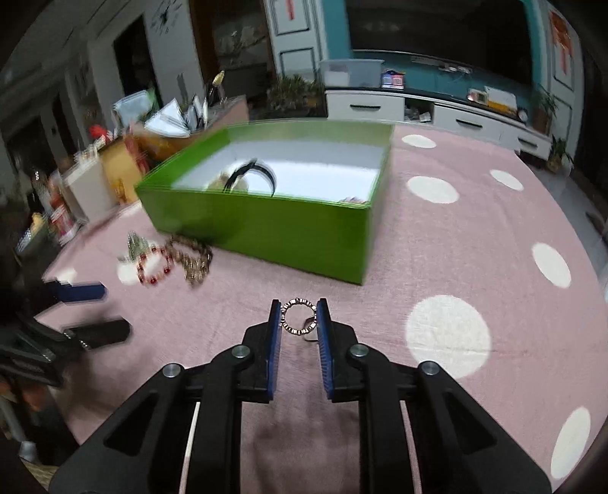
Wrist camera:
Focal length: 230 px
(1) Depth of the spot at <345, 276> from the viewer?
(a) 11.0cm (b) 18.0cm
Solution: (b)
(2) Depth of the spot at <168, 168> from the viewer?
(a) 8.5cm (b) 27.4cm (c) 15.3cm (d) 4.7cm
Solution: (b)
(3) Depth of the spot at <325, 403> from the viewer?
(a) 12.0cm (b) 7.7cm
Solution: (a)
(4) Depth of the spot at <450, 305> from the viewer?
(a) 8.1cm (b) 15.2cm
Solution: (b)
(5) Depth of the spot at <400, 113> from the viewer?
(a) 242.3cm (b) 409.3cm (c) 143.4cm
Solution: (c)
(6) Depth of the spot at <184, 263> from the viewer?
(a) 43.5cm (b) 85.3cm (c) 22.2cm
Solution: (c)
